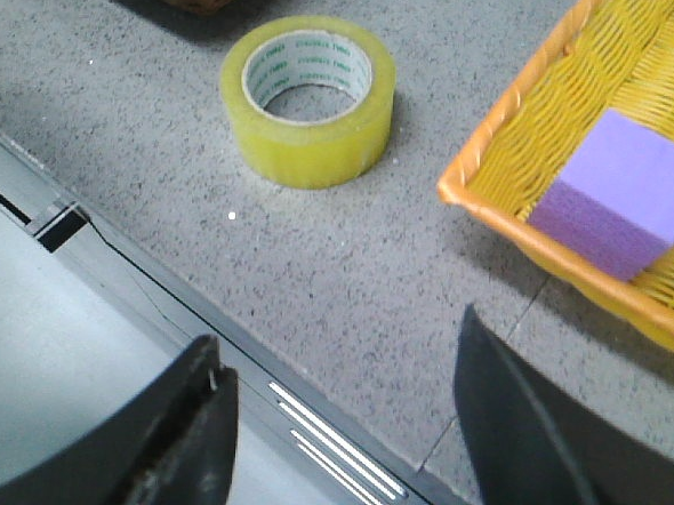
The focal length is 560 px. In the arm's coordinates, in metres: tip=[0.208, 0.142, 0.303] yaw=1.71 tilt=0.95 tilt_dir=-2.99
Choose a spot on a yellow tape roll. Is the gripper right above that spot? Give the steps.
Yellow tape roll: at (297, 50)
Spot straight below the gripper: (353, 501)
Offset right in the picture: about -0.030 m
Offset up in the picture: about 0.272 m
Picture right, in the arm's axes = (cos(yaw), sin(yaw)) = (cos(1.71), sin(1.71)) = (-0.139, 0.990)
Picture up, in the arm's axes = (-sin(yaw), cos(yaw)) = (-0.990, -0.139)
Move = offset right * picture right + offset up * picture up = -0.030 * (-0.139, 0.990) + 0.272 * (-0.990, -0.139) = (-0.265, -0.068) m
Goal = tip + move = (0.208, 0.142) + (-0.265, -0.068) = (-0.057, 0.074) m
Length of the move = sqrt((-0.265)^2 + (-0.068)^2) = 0.274 m
Lined up (within 0.02 m)? 0.274 >= 0.02, so no
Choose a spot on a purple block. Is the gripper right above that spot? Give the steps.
Purple block: at (620, 202)
Spot straight below the gripper: (353, 501)
Offset right in the picture: about 0.131 m
Offset up in the picture: about 0.116 m
Picture right, in the arm's axes = (cos(yaw), sin(yaw)) = (cos(1.71), sin(1.71)) = (-0.139, 0.990)
Picture up, in the arm's axes = (-sin(yaw), cos(yaw)) = (-0.990, -0.139)
Move = offset right * picture right + offset up * picture up = 0.131 * (-0.139, 0.990) + 0.116 * (-0.990, -0.139) = (-0.133, 0.114) m
Goal = tip + move = (0.208, 0.142) + (-0.133, 0.114) = (0.075, 0.256) m
Length of the move = sqrt((-0.133)^2 + 0.114^2) = 0.175 m
Lined up (within 0.02 m)? 0.175 >= 0.02, so no
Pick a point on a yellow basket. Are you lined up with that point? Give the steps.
Yellow basket: at (623, 50)
Spot straight below the gripper: (353, 501)
Offset right in the picture: about 0.193 m
Offset up in the picture: about 0.270 m
Picture right, in the arm's axes = (cos(yaw), sin(yaw)) = (cos(1.71), sin(1.71)) = (-0.139, 0.990)
Picture up, in the arm's axes = (-sin(yaw), cos(yaw)) = (-0.990, -0.139)
Move = offset right * picture right + offset up * picture up = 0.193 * (-0.139, 0.990) + 0.270 * (-0.990, -0.139) = (-0.294, 0.154) m
Goal = tip + move = (0.208, 0.142) + (-0.294, 0.154) = (-0.086, 0.296) m
Length of the move = sqrt((-0.294)^2 + 0.154^2) = 0.332 m
Lined up (within 0.02 m)? 0.332 >= 0.02, so no
